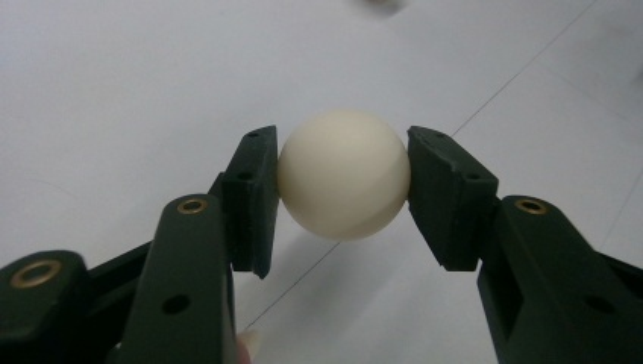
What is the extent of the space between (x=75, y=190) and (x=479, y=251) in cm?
16.1

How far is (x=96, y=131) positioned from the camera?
6.27 inches

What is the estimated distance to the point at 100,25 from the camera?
0.646ft

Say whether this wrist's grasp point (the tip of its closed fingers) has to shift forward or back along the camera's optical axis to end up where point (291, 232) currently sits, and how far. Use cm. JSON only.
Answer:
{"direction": "forward", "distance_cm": 3.8}

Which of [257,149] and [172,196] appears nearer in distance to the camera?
[257,149]

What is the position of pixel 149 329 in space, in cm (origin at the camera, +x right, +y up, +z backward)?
(-2.5, -2.2, -4.8)

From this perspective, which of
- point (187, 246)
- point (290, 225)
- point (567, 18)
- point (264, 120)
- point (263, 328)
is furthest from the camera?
point (567, 18)

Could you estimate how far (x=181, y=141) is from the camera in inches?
6.37

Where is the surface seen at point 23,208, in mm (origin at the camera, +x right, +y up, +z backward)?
(-125, -11, -137)

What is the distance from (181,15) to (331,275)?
0.611 ft

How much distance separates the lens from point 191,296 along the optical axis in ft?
0.177

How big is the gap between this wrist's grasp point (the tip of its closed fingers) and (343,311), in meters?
0.062

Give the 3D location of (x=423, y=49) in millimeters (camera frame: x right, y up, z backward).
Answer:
(70, 90, -223)

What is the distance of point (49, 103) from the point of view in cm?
16.4

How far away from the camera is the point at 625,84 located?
9.32 inches

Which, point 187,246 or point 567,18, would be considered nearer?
point 187,246

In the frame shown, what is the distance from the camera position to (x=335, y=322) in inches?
5.10

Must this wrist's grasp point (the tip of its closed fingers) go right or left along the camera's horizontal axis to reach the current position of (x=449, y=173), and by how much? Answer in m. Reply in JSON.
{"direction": "right", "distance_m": 0.029}

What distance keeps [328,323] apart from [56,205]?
4.90 inches

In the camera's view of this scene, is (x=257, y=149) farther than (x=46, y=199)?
No

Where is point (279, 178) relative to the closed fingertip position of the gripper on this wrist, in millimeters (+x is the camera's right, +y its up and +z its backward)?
(-18, -3, -1)

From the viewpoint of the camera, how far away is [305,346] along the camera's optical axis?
0.406 ft

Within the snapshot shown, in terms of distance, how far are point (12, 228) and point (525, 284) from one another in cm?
17.8

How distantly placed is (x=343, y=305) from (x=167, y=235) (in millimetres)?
87

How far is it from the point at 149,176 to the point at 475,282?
155mm

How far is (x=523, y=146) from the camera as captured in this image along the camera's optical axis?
7.54 inches

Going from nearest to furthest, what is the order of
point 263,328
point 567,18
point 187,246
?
point 187,246
point 263,328
point 567,18
